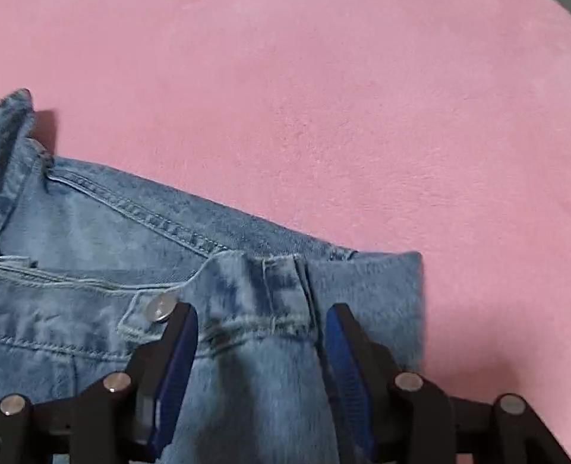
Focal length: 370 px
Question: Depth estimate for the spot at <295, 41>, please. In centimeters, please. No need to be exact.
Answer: 25 cm

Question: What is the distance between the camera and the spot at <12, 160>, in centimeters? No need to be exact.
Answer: 20 cm

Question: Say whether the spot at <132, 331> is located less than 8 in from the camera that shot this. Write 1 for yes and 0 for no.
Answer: 1

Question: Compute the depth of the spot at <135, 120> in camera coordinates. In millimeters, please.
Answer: 234 mm

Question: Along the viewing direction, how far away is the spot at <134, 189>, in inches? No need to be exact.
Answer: 8 in

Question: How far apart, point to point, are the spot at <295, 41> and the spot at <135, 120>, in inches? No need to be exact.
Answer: 5 in

